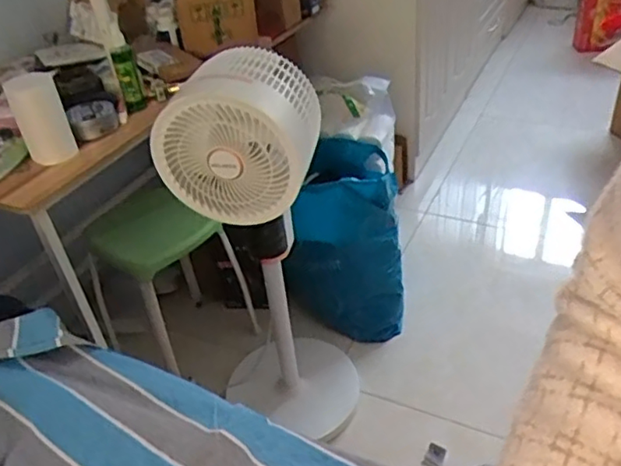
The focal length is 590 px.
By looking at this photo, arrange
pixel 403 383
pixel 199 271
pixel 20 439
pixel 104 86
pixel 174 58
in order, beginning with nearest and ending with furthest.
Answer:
pixel 20 439 < pixel 104 86 < pixel 174 58 < pixel 403 383 < pixel 199 271

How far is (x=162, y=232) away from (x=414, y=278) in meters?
0.913

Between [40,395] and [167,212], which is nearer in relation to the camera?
[40,395]

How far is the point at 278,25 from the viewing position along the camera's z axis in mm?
1636

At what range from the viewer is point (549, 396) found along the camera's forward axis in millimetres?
364

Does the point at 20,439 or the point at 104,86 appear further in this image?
the point at 104,86

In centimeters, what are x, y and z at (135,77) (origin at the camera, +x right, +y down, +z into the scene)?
(-33.4, -29.8, 114.8)

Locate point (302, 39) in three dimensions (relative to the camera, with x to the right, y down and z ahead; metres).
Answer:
(-0.023, -0.569, 1.746)

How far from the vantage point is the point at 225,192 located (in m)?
1.002

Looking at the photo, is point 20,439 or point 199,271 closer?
point 20,439

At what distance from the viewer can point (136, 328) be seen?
1.569m

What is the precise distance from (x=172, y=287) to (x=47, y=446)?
1.148 meters

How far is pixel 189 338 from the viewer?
1645mm

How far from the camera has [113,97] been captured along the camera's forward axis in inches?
44.37

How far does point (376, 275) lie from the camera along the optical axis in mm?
1586

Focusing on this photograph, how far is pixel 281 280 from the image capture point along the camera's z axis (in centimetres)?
149.1

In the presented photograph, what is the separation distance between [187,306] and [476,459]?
2.980 ft

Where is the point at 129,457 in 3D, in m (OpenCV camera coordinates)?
(-0.174, 0.216, 0.577)

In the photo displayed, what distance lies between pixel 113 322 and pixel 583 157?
194.7 centimetres

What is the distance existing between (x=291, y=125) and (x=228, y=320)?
0.899m

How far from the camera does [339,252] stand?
1543mm

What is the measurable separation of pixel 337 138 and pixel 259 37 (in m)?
0.339

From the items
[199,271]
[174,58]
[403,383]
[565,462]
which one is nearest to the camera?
[565,462]
